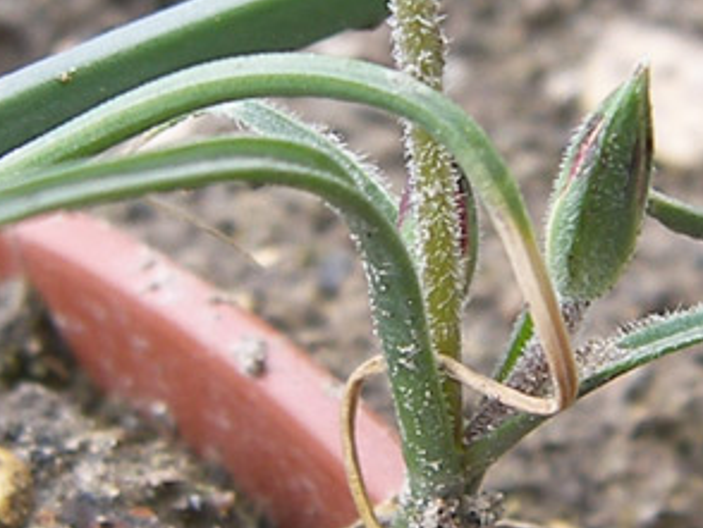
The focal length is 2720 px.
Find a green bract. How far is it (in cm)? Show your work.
Location: (603, 192)
Edge pixels: (572, 299), (637, 68)
Size in the image = √((637 - 572)² + (299 - 68)²) = 240 px
Actual size ≈ 1.6 cm
Distance from the camera = focal length · actual size / size in the image = 2720 · 1.6 / 240 = 18.1 cm
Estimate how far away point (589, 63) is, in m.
0.293
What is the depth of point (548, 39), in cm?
29.7
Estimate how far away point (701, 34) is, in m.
0.296
